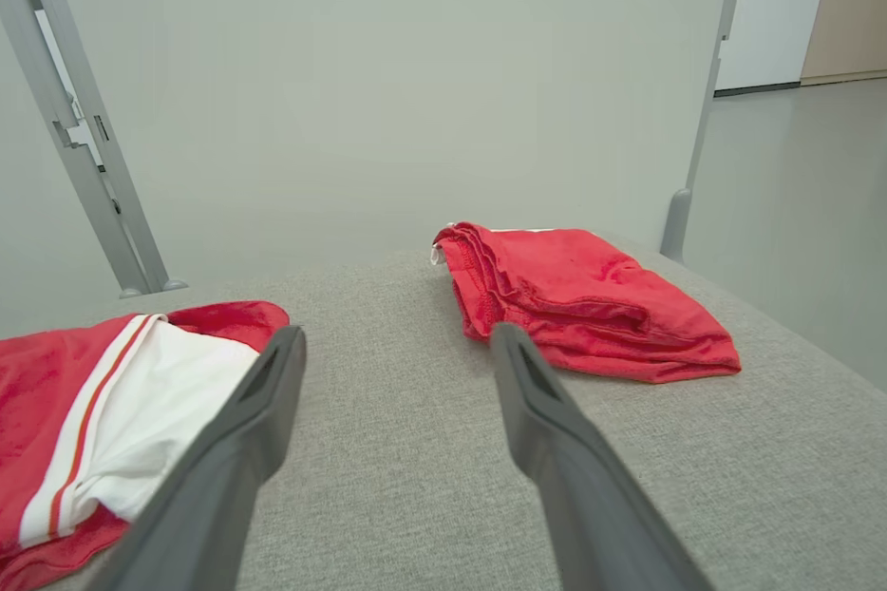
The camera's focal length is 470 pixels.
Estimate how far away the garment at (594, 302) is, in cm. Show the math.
Real size: about 16.1 cm
Endpoints: (453, 281), (716, 321)
Size in pixels = sqrt((716 - 453)^2 + (321 - 281)^2) = 266 px
Depth = focal length * real size / size in pixels = 470 * 16.1 / 266 = 28.4 cm
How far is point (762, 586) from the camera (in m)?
0.173
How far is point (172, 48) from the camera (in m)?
0.614
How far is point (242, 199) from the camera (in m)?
0.727
